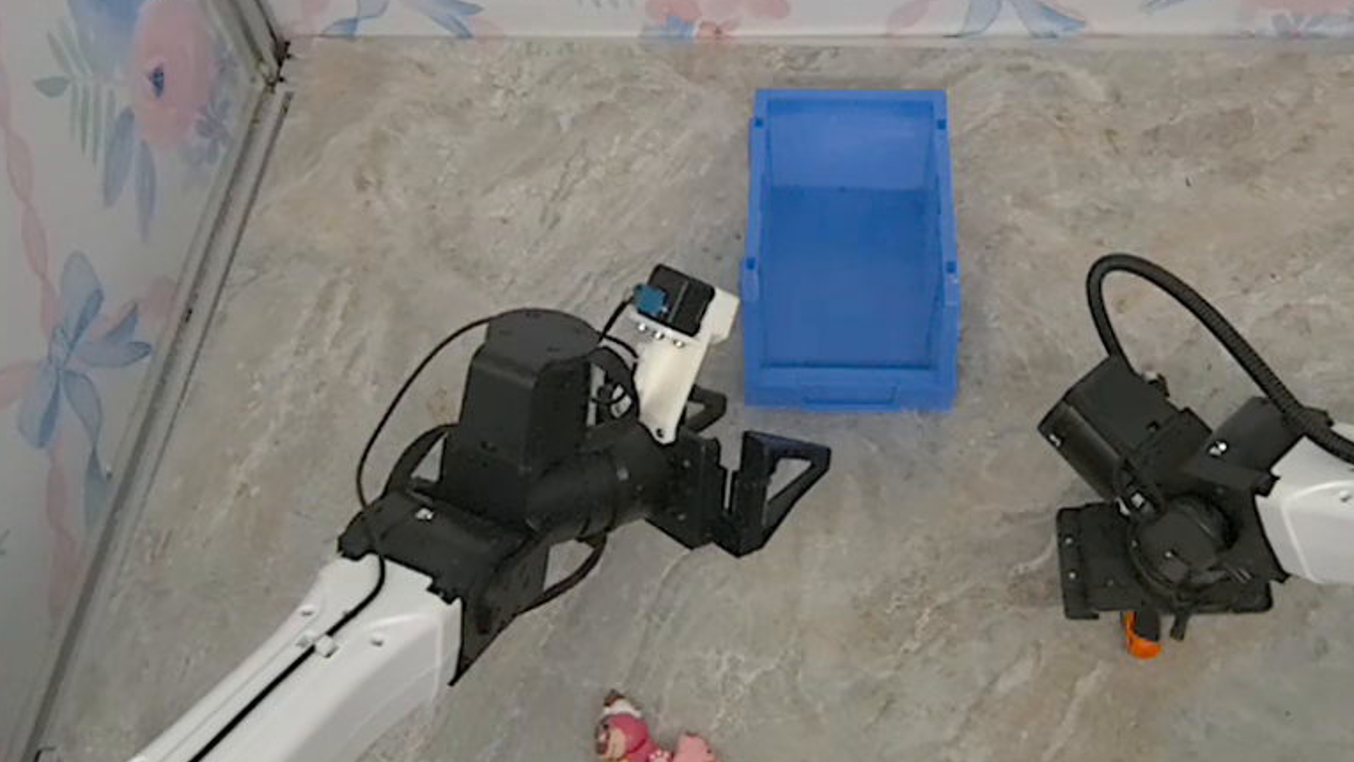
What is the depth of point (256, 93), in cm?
125.9
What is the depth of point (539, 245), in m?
1.08
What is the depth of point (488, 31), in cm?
125.2
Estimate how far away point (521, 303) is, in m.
1.05
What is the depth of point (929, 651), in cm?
88.1
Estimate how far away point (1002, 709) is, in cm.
85.8
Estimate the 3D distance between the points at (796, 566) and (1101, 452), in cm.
28.0
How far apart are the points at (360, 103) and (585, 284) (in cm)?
29.9
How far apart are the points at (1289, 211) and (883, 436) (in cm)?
40.5
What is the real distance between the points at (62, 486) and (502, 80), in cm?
47.6
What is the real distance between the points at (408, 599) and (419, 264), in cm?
54.3
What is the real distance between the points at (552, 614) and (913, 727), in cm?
25.3
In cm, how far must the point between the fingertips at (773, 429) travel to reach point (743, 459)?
9.2
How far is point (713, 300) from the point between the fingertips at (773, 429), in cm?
12.3
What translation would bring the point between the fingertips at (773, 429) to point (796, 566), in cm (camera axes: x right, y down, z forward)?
1.3, 11.2, 9.3
